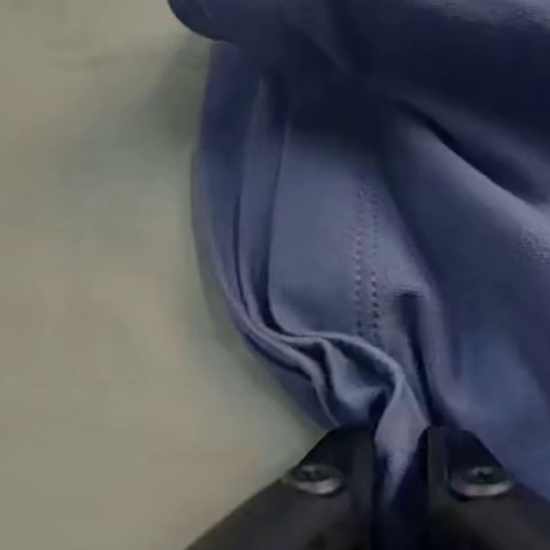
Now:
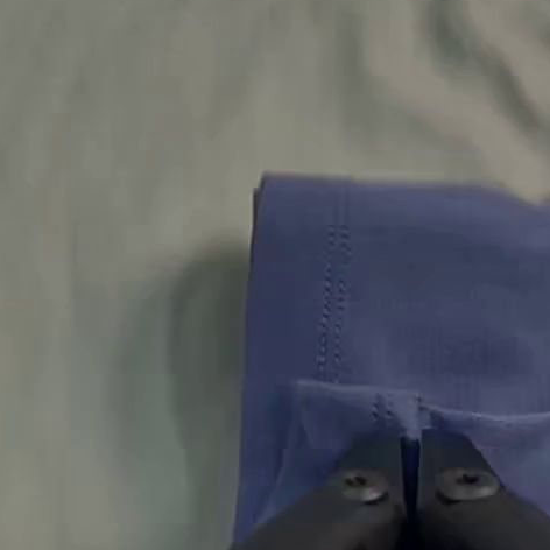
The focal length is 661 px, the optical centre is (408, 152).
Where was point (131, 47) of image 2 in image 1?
out of view
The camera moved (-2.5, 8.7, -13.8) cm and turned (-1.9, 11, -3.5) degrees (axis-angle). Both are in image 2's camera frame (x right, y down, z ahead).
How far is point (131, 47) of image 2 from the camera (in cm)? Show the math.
In image 1: out of view, so can't triangulate
Depth by eye ≈ 20.8 cm
